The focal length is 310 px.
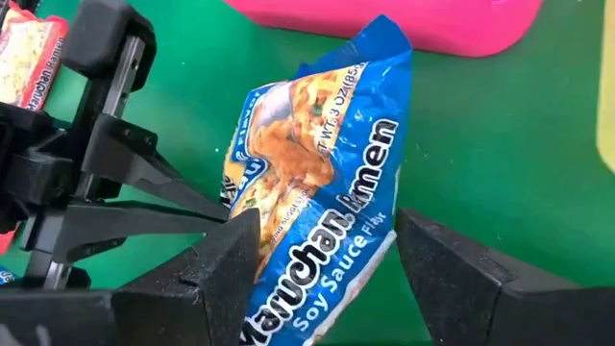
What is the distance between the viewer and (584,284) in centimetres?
11.0

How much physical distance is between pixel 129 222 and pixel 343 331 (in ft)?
0.417

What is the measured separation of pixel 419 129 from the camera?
0.514 feet

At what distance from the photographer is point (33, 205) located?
0.510 ft

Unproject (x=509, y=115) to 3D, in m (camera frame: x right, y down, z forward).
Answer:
(0.090, -0.025, 0.137)

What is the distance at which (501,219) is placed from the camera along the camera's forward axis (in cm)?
12.9

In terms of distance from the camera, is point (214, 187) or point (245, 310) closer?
point (245, 310)

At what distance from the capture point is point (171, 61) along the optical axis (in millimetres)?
300

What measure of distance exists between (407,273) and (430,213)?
0.175ft

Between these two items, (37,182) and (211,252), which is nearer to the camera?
(211,252)

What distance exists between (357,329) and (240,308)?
0.087 m

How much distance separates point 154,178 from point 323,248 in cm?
11.7

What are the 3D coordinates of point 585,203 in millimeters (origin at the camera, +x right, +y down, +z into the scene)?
(105, 11, 116)

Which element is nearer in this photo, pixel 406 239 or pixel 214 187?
pixel 406 239

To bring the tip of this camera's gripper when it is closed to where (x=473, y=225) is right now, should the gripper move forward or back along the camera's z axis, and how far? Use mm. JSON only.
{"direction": "forward", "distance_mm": 24}

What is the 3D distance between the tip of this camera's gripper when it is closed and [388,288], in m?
0.058

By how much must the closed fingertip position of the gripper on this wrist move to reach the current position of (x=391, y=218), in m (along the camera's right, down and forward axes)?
(0.018, -0.004, -0.006)

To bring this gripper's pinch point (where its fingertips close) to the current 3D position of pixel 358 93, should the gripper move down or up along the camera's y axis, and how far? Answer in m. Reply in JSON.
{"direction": "up", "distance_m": 0.045}

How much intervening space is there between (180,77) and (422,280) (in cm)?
27.2

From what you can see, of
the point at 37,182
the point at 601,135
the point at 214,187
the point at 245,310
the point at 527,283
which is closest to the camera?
the point at 527,283

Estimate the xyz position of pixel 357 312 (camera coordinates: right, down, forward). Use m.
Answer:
(0.025, 0.067, 0.150)

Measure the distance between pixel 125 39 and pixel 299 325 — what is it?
170 millimetres

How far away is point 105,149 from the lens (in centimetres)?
16.5

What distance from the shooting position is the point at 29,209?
0.508 feet

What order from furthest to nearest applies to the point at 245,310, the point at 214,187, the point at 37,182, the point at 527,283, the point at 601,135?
the point at 214,187 > the point at 37,182 > the point at 601,135 > the point at 245,310 > the point at 527,283

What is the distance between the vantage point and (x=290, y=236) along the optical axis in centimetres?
10.9

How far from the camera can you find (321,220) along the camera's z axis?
0.107 meters
